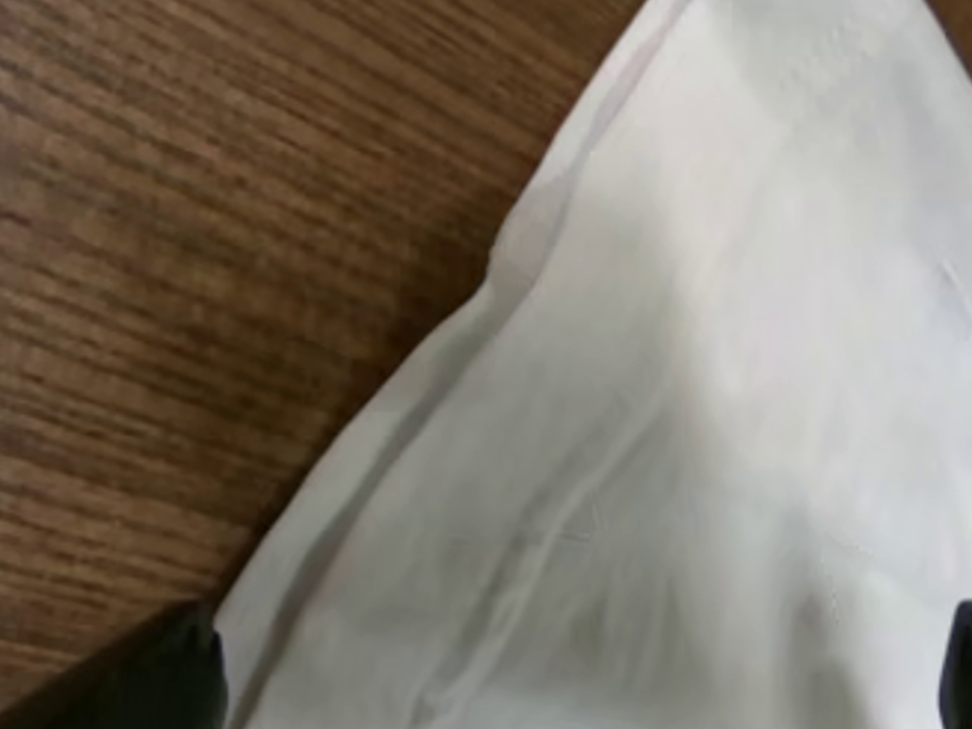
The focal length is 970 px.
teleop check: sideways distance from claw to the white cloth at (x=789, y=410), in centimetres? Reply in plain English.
Close to 3.2 cm to the right.
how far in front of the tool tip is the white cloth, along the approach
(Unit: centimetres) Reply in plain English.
Roughly 5.8 cm ahead of the tips.
